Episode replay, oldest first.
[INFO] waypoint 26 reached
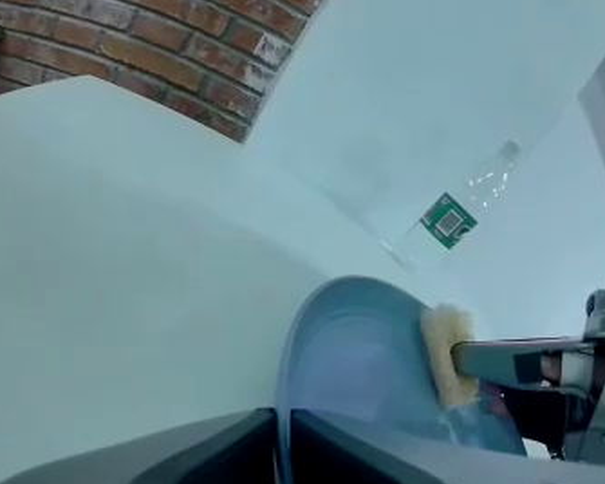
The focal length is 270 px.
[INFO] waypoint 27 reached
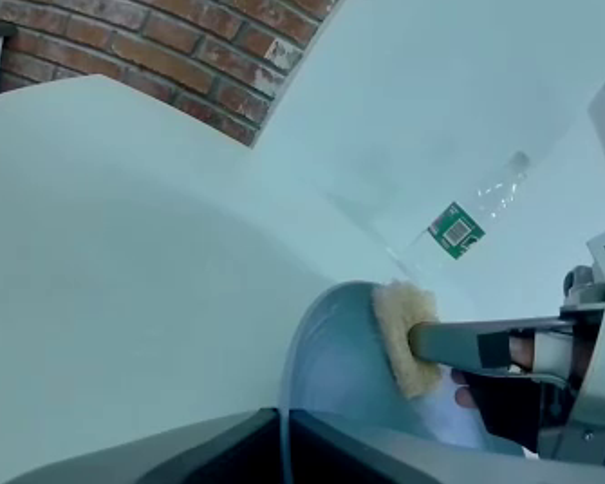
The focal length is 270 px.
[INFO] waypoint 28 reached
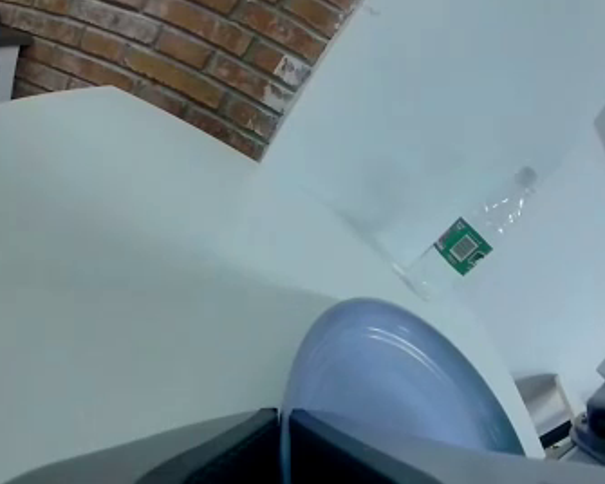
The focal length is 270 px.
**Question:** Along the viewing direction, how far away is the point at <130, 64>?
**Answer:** Around 0.470 meters

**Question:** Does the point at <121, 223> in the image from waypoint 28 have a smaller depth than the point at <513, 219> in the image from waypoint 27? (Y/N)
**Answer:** Y

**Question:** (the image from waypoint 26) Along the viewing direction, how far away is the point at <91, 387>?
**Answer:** Around 0.081 meters

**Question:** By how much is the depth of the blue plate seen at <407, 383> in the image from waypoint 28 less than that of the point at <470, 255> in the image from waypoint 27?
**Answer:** 0.323 meters

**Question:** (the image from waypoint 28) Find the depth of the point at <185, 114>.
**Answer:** Around 0.534 meters

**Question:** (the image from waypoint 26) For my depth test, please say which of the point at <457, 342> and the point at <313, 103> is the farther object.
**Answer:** The point at <313, 103>

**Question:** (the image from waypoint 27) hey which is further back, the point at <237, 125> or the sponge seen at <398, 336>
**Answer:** The point at <237, 125>

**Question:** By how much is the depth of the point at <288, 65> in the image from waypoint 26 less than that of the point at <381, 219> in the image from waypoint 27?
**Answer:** 0.122 meters

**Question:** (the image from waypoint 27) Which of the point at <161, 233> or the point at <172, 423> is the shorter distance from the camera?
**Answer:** The point at <172, 423>

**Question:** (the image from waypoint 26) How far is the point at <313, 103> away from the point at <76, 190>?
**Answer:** Around 0.317 meters

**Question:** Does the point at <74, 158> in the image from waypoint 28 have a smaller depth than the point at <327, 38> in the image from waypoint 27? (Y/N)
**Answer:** Y

